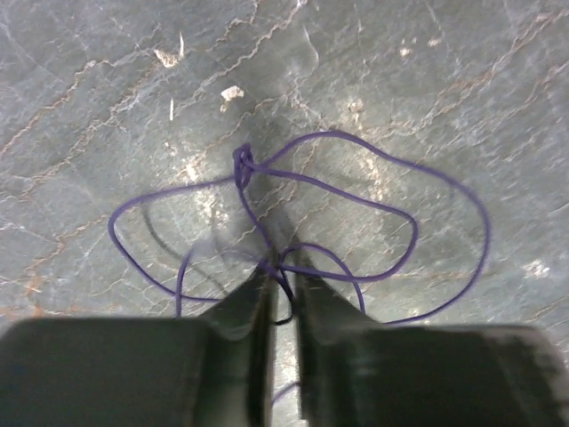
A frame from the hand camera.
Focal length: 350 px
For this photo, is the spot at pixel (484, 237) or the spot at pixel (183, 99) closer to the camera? the spot at pixel (183, 99)
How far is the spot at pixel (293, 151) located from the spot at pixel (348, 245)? 1.9 inches
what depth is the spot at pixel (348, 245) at 6.0 inches
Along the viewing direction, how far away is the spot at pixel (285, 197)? 5.6 inches
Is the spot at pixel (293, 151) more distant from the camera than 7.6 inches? no
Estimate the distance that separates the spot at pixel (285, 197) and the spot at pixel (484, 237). 3.5 inches
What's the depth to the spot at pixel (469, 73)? 5.0 inches
